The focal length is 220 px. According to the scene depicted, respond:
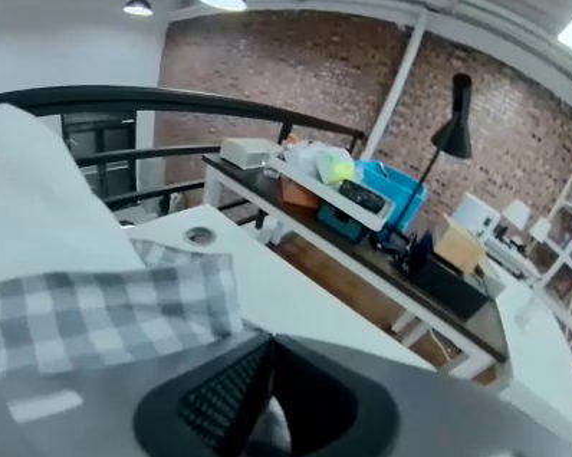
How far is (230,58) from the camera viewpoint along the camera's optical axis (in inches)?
127.19

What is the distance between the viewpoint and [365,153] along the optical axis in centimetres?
238.1

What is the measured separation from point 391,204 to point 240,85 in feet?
12.178

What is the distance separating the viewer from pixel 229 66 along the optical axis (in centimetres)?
330.5

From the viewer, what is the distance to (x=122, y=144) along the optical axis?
5005mm

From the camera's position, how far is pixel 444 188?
6.861ft

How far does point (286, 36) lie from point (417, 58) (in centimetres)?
186.7

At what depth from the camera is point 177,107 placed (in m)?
0.673

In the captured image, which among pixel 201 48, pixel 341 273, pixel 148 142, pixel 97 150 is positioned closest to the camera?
pixel 341 273

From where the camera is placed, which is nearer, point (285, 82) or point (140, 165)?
point (285, 82)

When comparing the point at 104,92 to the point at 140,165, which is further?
the point at 140,165

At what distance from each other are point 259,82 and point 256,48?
61.6cm

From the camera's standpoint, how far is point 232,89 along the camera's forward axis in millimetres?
3414

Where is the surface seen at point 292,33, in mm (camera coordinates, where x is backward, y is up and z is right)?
(-2516, 2814, 127)

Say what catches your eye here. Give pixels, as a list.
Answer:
- checked cloth (84, 311)

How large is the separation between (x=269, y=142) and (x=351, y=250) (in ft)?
2.095

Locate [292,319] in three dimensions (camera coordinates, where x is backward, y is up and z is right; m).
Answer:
(-0.314, -0.139, 0.011)

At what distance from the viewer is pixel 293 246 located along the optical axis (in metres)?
1.829
